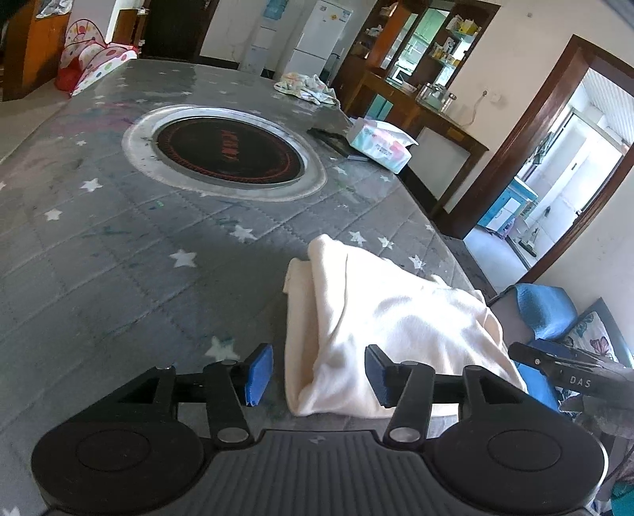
what depth is the star-patterned tabletop at column 119, row 278 at
Answer:
19.1 cm
As seen in the photo, which lies farther from the camera: the cream garment at column 388, row 317 or point column 346, row 27?
Answer:
Point column 346, row 27
What's the depth to point column 350, row 502?
Answer:
4.0 cm
